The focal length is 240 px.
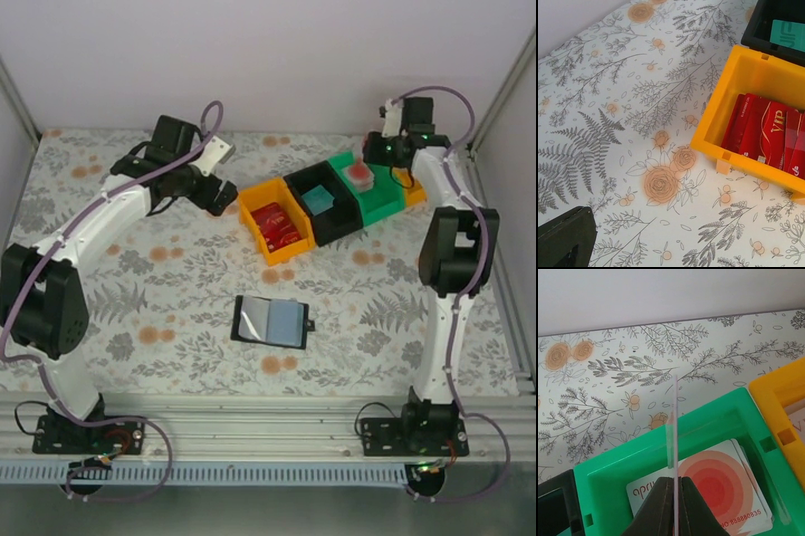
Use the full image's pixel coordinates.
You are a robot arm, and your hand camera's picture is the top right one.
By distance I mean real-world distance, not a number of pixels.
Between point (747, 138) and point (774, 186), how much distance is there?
0.064 m

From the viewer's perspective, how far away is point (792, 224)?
25.0cm

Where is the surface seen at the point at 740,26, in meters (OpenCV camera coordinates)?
(0.102, -0.158, 0.344)

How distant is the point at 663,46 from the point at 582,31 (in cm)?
13.1

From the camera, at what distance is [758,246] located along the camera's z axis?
0.250m

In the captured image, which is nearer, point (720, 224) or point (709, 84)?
point (720, 224)

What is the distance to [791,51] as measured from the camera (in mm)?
229

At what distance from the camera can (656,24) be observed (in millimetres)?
368

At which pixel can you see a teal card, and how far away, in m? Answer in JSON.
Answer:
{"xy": [791, 36], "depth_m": 0.303}

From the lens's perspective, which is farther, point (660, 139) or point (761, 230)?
point (660, 139)

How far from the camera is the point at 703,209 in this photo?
0.272m

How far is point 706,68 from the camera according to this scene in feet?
1.083

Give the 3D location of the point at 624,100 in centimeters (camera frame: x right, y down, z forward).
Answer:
(-6.2, -4.4, 33.4)

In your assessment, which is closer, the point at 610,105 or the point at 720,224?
the point at 720,224

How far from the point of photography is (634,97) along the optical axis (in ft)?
1.093

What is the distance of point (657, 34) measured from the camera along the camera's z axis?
1.185ft

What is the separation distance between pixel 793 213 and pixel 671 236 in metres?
0.138
